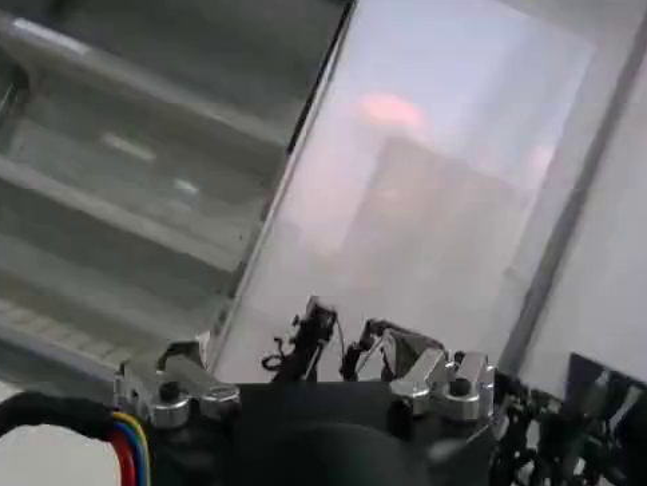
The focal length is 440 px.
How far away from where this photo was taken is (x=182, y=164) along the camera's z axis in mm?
1445

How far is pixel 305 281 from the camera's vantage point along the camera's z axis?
167.0 centimetres

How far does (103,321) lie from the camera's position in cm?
131.3

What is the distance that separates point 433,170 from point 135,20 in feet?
3.937

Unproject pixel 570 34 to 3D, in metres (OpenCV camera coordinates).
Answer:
(0.984, -0.835, 1.854)

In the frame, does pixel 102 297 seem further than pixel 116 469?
Yes

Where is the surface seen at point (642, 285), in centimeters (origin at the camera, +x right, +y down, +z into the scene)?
(127.7, 17.3, 186.4)

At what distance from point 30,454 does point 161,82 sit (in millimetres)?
906

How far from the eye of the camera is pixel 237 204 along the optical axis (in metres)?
1.463

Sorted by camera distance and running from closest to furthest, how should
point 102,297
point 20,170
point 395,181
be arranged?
point 20,170
point 102,297
point 395,181

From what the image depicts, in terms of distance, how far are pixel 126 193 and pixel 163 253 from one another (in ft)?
0.780

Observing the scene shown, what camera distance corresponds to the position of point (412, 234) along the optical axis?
1.750 metres

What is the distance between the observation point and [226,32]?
147.8cm

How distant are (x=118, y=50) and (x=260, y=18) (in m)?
0.490

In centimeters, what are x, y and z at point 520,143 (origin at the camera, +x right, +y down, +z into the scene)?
(77.5, -39.0, 181.5)

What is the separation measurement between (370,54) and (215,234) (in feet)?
3.050

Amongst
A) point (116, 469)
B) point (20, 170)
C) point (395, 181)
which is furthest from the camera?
point (395, 181)

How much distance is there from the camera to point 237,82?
4.894 feet

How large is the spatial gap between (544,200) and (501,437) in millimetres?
998

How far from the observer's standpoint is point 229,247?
1.451 m

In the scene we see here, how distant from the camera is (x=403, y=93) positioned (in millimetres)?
1753

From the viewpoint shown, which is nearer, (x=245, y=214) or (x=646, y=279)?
(x=245, y=214)

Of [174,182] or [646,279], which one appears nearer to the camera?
[174,182]
